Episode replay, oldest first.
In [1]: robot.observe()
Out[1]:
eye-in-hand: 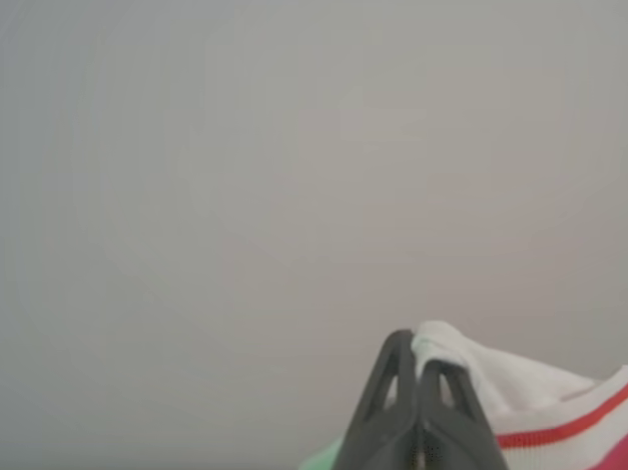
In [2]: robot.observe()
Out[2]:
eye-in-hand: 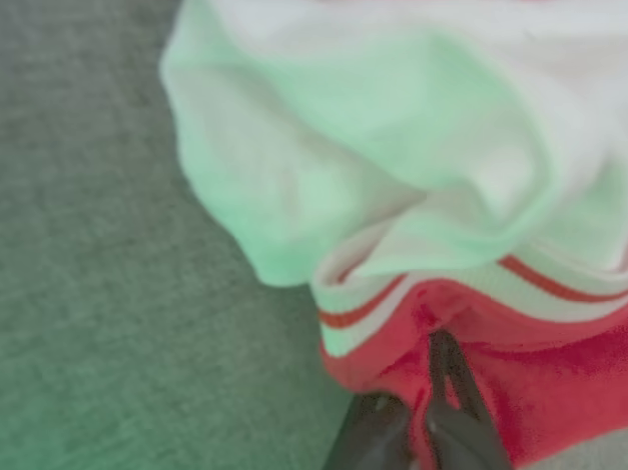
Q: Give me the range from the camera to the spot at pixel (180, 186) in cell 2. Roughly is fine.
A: Roughly 85 mm from the viewpoint.
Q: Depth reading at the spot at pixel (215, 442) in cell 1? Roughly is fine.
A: I'd estimate 386 mm.
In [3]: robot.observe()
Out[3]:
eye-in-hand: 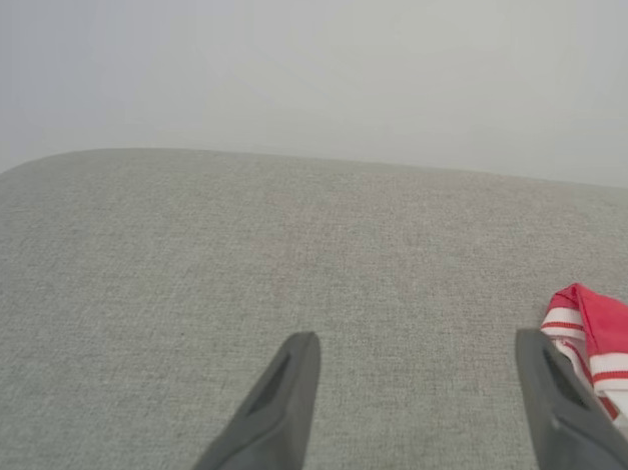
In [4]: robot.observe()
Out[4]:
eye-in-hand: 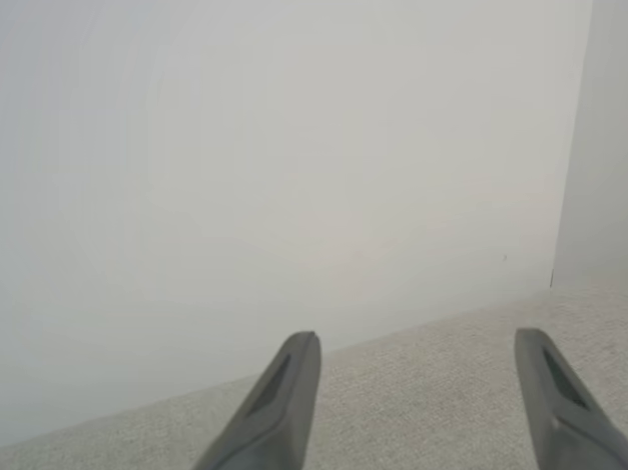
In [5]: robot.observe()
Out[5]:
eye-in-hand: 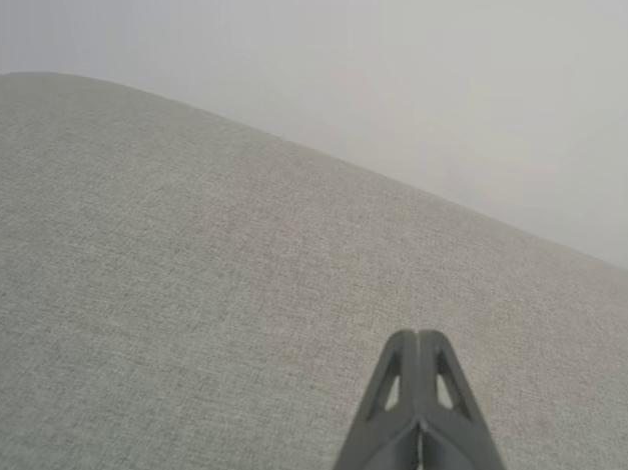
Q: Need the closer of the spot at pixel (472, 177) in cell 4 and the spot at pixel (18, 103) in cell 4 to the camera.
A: The spot at pixel (18, 103) in cell 4, by the look of it.
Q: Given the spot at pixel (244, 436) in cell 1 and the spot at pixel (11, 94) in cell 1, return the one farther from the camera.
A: My answer is the spot at pixel (244, 436) in cell 1.
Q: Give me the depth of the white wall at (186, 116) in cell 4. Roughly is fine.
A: Estimated at 459 mm.
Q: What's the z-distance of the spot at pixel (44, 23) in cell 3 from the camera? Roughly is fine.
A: The depth is 584 mm.
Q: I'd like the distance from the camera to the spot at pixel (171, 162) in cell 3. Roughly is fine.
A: I'd say 432 mm.
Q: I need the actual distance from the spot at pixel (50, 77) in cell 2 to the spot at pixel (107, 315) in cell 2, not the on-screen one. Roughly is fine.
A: approx 36 mm
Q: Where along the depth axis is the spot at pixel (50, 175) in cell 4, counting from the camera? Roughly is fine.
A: About 434 mm from the camera.
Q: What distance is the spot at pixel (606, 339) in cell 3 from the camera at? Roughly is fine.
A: About 198 mm from the camera.
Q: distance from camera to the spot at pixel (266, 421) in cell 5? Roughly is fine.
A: 220 mm, roughly.
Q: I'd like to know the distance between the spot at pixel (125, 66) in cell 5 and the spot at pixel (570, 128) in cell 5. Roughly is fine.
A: Close to 574 mm.
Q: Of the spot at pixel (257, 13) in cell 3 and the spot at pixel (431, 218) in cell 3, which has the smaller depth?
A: The closer one is the spot at pixel (431, 218) in cell 3.
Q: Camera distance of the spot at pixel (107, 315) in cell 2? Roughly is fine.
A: Looks like 82 mm.
